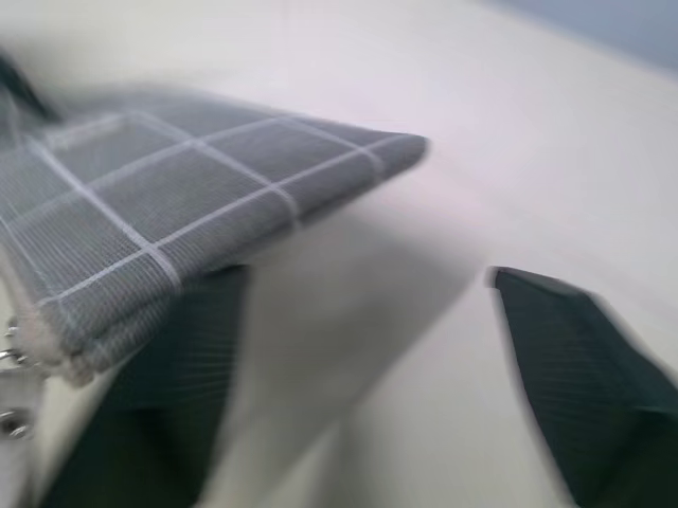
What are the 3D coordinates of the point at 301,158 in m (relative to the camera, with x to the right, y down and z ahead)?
(-0.009, -0.027, 0.120)

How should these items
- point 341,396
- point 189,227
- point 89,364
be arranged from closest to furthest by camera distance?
point 89,364, point 189,227, point 341,396

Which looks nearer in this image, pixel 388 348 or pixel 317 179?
pixel 317 179

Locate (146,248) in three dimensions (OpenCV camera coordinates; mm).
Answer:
(-42, -1, 94)

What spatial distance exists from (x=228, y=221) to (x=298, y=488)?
84 mm

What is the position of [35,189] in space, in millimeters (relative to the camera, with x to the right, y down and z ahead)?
(-94, -20, 129)

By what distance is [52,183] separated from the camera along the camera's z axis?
13.3cm

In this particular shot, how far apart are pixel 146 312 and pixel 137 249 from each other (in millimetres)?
20

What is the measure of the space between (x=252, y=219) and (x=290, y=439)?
0.254 feet

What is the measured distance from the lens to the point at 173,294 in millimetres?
81

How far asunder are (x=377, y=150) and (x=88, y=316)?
84 millimetres

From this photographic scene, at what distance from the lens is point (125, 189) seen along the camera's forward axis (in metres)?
0.120

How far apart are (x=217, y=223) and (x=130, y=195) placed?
3.6 cm

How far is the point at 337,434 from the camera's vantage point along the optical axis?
0.138 metres

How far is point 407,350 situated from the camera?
0.164 metres

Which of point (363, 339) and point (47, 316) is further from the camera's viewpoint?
point (363, 339)

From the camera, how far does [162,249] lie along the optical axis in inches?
3.65

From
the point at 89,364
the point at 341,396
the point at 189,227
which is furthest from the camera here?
the point at 341,396

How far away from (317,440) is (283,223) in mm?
77

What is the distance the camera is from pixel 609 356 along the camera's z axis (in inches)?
2.56

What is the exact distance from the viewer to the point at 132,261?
8.9 cm

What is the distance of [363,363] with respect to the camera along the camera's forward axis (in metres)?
0.158
